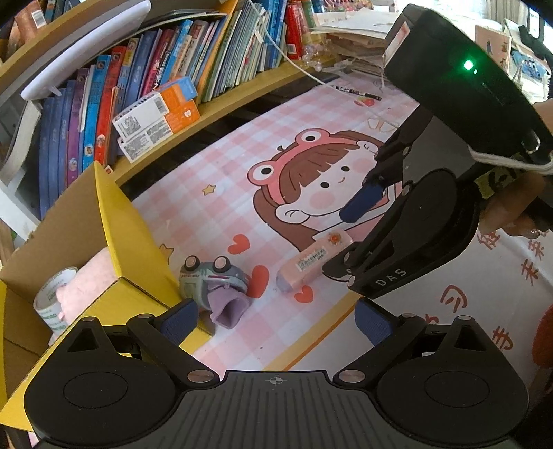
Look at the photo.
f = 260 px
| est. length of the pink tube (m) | 0.08 |
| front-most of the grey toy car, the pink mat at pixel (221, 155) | grey toy car |
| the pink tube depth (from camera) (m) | 0.22 |
